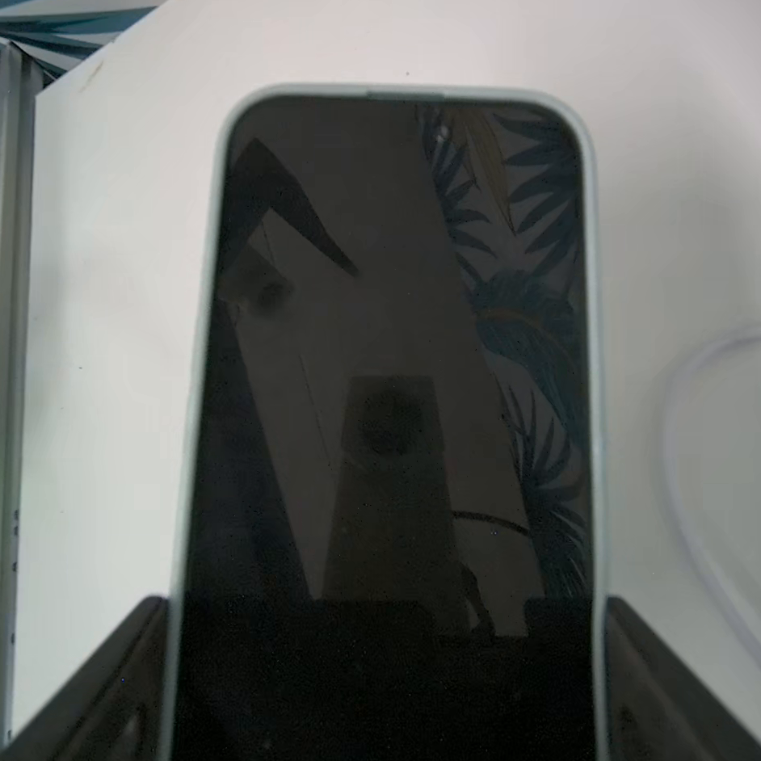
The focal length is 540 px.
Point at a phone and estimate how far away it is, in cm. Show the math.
Location: (384, 596)
Edge pixels: (192, 446), (596, 454)
Size in the image = √((596 − 192)² + (454 − 446)²) = 404 px
Actual size ≈ 7.3 cm
Distance from the camera = focal length × actual size ÷ size in the image = 540 × 7.3 ÷ 404 = 9.8 cm
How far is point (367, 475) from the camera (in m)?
0.098
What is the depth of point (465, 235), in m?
0.106
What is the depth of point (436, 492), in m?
0.097
